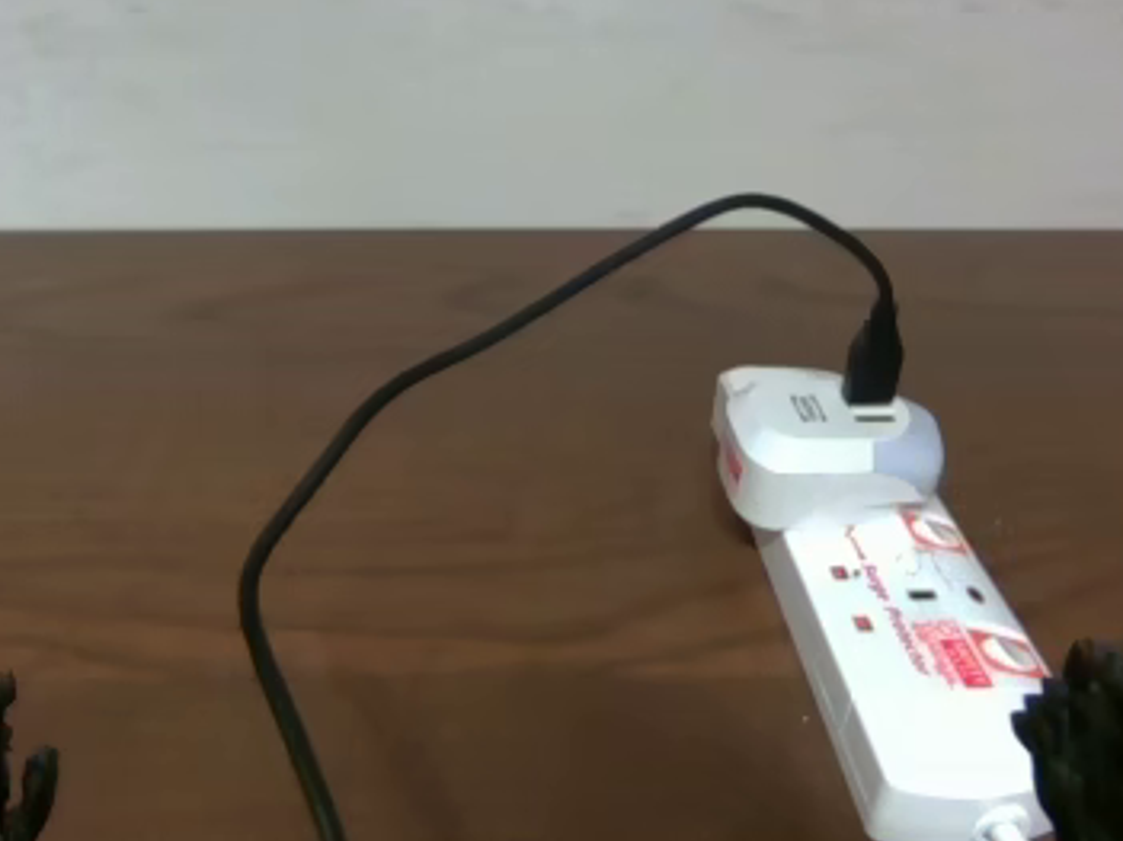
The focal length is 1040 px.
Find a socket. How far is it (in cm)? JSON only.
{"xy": [923, 653], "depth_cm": 29.7}
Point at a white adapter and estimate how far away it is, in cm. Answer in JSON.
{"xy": [811, 436], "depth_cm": 33.7}
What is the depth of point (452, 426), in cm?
43.8
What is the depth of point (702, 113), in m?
0.587
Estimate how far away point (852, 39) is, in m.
0.567
